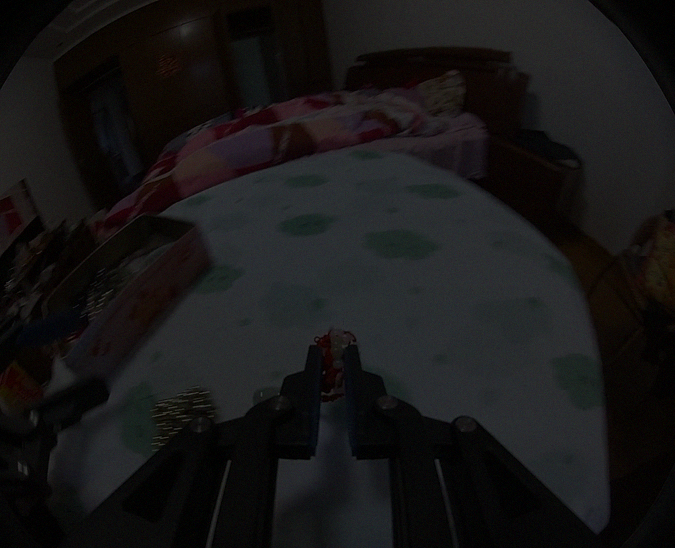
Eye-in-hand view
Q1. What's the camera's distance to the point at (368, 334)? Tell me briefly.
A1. Around 17.5 cm.

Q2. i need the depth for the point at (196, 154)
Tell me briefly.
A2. Roughly 82.3 cm.

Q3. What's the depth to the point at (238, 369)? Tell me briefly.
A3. Roughly 16.7 cm.

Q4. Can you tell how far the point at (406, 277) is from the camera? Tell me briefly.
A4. 20.6 cm, roughly.

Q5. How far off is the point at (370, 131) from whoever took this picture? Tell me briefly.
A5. About 101.1 cm.

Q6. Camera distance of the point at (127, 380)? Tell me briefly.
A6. The depth is 16.1 cm.

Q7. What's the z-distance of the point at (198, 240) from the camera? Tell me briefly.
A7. Close to 24.2 cm.

